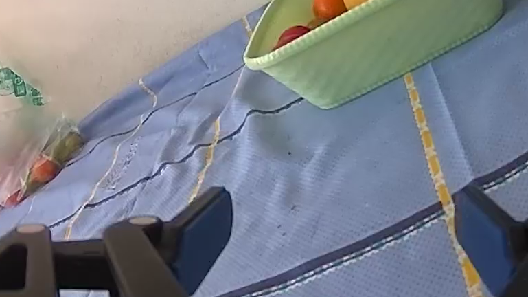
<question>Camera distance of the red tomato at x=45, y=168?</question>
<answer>0.578 meters.</answer>
